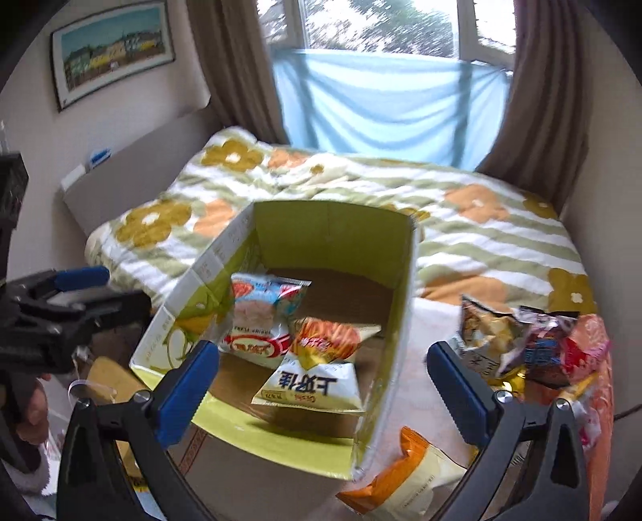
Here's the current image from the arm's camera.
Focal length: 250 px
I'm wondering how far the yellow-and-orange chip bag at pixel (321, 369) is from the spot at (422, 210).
70.8 cm

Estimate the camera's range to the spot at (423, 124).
105.0 cm

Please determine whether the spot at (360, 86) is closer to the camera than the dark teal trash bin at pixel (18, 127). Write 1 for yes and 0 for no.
can't see any dark teal trash bin

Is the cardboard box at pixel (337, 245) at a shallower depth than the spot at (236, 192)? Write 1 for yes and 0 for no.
1

